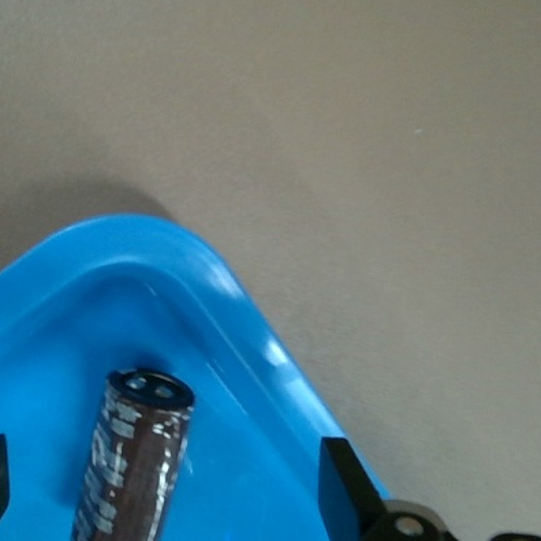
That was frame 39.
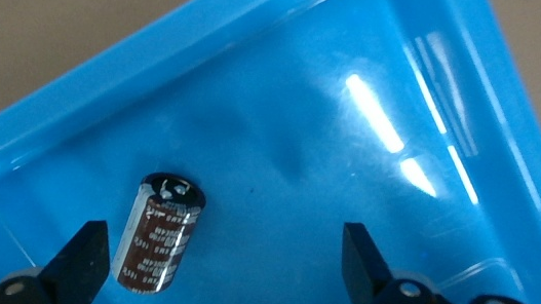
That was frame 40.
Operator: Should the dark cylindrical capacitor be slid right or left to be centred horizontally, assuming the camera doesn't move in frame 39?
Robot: right
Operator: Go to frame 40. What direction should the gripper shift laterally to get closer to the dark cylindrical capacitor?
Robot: left
